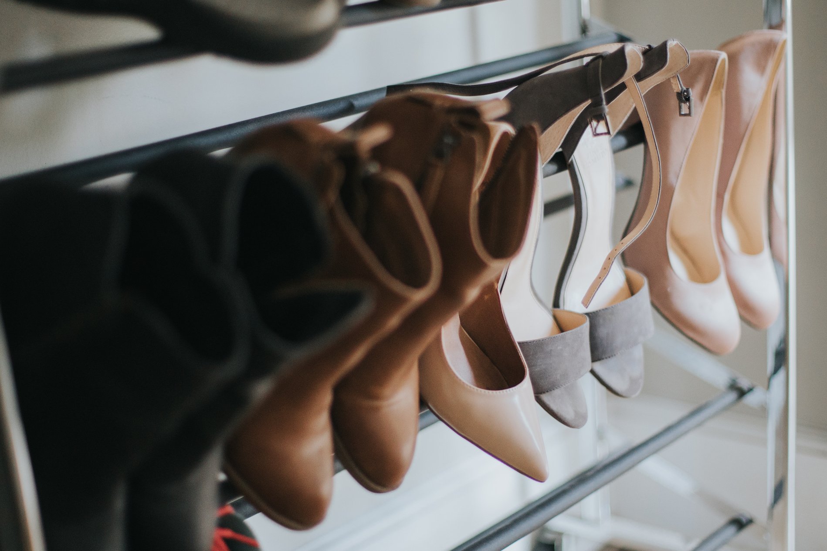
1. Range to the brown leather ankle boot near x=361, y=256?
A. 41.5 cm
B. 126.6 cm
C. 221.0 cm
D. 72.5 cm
A.
